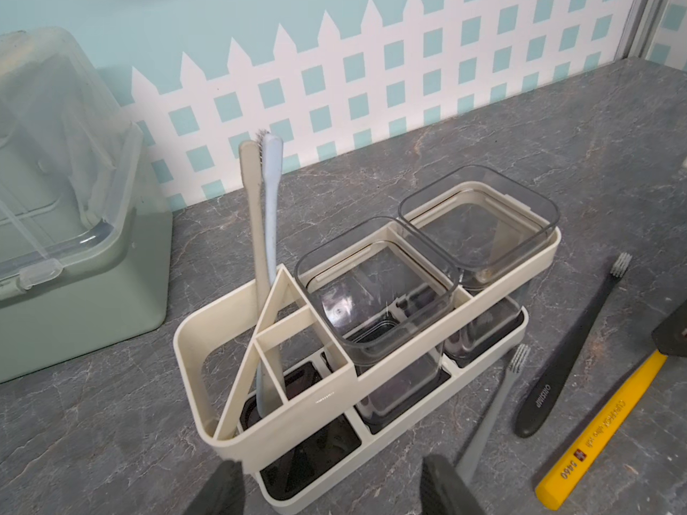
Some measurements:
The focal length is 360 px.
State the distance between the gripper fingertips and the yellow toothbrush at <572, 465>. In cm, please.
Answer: Around 19.6 cm
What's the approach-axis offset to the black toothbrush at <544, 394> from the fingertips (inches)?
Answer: Around 4.9 in
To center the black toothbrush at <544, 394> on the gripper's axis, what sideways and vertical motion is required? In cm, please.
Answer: Right by 14.8 cm, down by 9.1 cm
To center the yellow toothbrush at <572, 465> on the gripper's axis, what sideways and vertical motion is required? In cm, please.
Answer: Right by 14.5 cm, down by 10.4 cm
